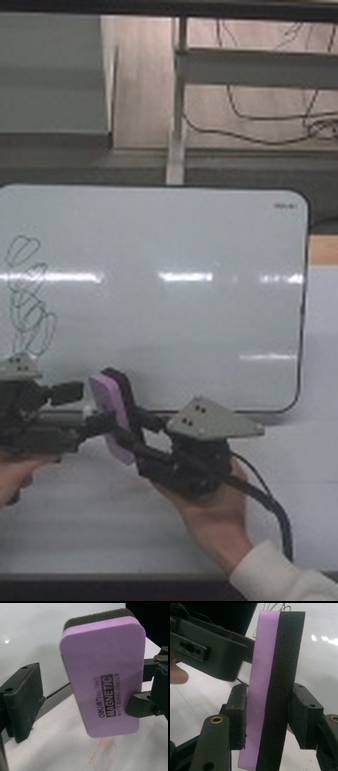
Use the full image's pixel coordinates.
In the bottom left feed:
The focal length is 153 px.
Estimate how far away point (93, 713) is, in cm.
12.5
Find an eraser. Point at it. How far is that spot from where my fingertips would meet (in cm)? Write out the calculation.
Where the fingertips would meet: at (94, 680), depth ~ 10.8 cm
Eraser: at (104, 658), depth ~ 9.0 cm
Forward = object depth - fingertip depth = 9.0 - 10.8 = -1.8 cm
Right of the fingertips ~ 0.5 cm
Down from the fingertips ~ -1.2 cm
Distance = sqrt(forward**2 + right**2 + down**2) = sqrt((-1.8)**2 + 0.5**2 + (-1.2)**2) = 2.2 cm
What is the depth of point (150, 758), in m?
0.221
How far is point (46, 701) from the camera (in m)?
0.208
